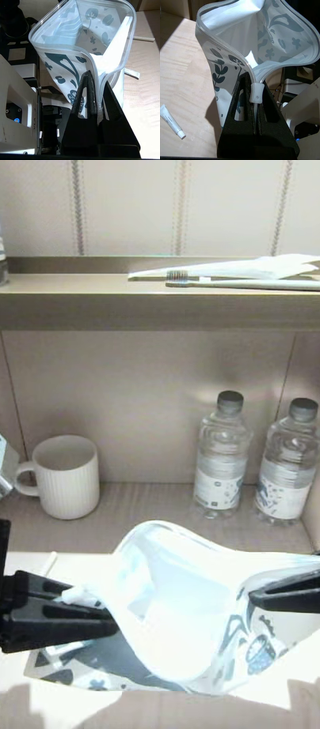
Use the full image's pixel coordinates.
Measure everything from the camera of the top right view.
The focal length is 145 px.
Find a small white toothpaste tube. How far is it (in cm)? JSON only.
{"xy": [171, 121], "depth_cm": 26.2}
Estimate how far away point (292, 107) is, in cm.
35.4
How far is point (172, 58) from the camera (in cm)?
32.9
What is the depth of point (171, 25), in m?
0.376
